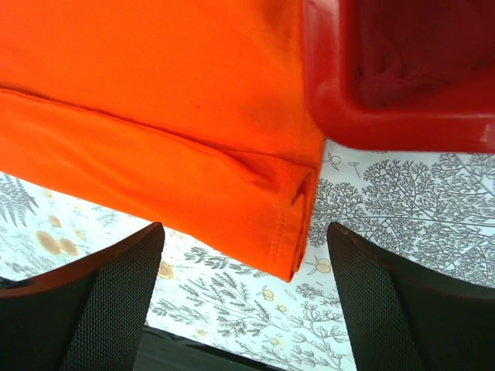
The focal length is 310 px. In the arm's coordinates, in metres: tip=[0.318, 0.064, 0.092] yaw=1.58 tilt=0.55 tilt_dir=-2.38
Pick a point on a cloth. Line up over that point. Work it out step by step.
Cloth: at (155, 110)
Going straight down, the gripper lands at: (276, 186)
Gap right in the image ~ -0.099 m
Gap up in the image ~ 0.035 m
Image right, in the arm's axes = (cos(yaw), sin(yaw)) = (cos(1.58), sin(1.58)) = (-0.009, 1.000)
Image up, in the arm's axes = (-sin(yaw), cos(yaw)) = (-1.000, -0.009)
Move = gap right * image right + gap up * image up = -0.099 * (-0.009, 1.000) + 0.035 * (-1.000, -0.009) = (-0.034, -0.099) m
Goal = tip + move = (0.318, 0.064) + (-0.034, -0.099) = (0.284, -0.035) m
Distance to move = sqrt((-0.034)**2 + (-0.099)**2) = 0.105 m
Lined up already (within 0.02 m)? 0.105 >= 0.02, so no
